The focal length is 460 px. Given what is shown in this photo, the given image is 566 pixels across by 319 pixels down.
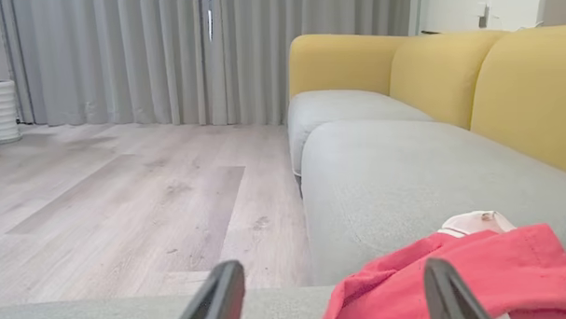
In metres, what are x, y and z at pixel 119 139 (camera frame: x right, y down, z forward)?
(-1.029, -0.114, 3.087)

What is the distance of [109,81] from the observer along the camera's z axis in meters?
3.61

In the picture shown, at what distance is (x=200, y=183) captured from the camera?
210.0 cm

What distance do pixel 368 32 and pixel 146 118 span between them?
1793 millimetres

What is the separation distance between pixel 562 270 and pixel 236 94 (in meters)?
3.48

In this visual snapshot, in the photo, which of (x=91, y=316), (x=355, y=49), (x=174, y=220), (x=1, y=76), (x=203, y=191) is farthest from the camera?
(x=1, y=76)

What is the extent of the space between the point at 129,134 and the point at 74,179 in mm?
1079

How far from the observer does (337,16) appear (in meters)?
3.53

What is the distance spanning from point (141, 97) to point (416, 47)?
2160 millimetres

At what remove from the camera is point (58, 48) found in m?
3.53

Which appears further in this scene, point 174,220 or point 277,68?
point 277,68

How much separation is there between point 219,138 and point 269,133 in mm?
345

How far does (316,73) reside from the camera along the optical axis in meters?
2.80

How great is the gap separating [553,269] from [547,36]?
4.052 ft

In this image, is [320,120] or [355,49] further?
[355,49]

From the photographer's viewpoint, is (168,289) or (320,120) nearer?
(168,289)

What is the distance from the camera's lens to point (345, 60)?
2.76 metres

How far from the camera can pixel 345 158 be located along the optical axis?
1.08 metres

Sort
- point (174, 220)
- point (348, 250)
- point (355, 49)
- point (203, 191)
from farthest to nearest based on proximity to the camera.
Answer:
point (355, 49)
point (203, 191)
point (174, 220)
point (348, 250)

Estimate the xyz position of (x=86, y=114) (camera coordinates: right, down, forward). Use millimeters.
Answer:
(-1451, -319, 3653)

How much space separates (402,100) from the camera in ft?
7.99

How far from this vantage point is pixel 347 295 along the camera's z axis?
0.27 m

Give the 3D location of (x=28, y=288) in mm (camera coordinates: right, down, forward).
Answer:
(-649, 331, 1188)
